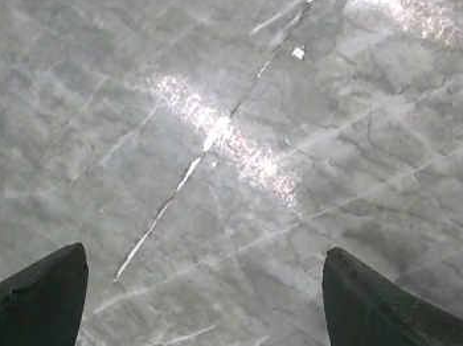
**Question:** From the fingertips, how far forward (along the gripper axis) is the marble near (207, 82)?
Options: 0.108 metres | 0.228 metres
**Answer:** 0.108 metres

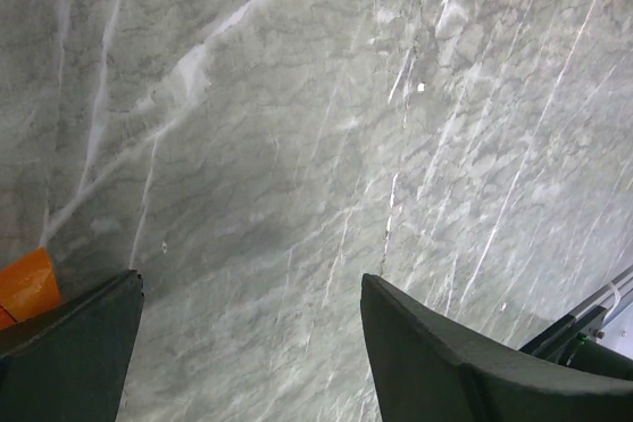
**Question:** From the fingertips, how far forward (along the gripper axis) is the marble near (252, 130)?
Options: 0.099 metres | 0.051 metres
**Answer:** 0.051 metres

